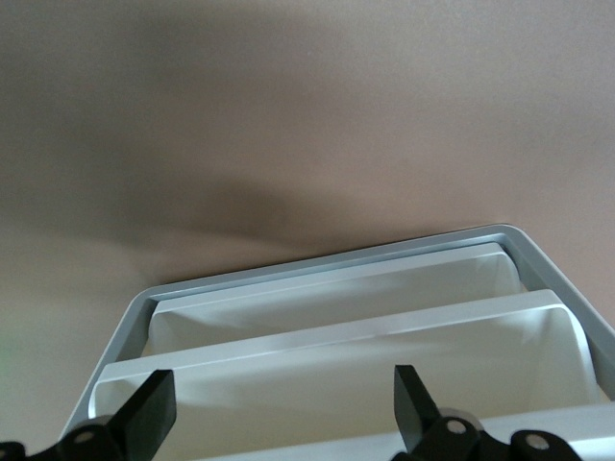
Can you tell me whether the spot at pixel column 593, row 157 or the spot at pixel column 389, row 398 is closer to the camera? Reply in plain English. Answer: Comparing how far the spot at pixel column 593, row 157 and the spot at pixel column 389, row 398 are from the camera, the nearer is the spot at pixel column 389, row 398.
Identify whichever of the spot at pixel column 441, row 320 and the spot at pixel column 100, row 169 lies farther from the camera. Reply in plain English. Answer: Comparing how far the spot at pixel column 441, row 320 and the spot at pixel column 100, row 169 are from the camera, the farther is the spot at pixel column 100, row 169.
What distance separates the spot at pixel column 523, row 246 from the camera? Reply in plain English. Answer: In this image, the depth of the spot at pixel column 523, row 246 is roughly 23.0 centimeters.
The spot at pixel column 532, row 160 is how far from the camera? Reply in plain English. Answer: Seen from the camera, the spot at pixel column 532, row 160 lies at a depth of 22.8 centimeters.
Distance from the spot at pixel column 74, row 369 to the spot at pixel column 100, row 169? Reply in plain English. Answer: The Euclidean distance from the spot at pixel column 100, row 169 to the spot at pixel column 74, row 369 measures 22.0 centimeters.
